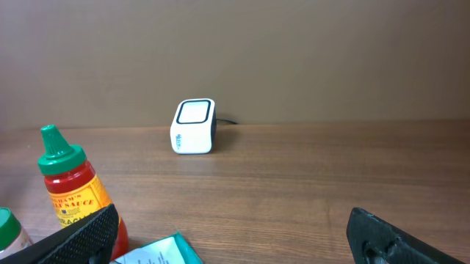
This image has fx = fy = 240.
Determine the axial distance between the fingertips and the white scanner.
39.1 centimetres
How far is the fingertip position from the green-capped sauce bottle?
21.5 centimetres
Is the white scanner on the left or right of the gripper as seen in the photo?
left
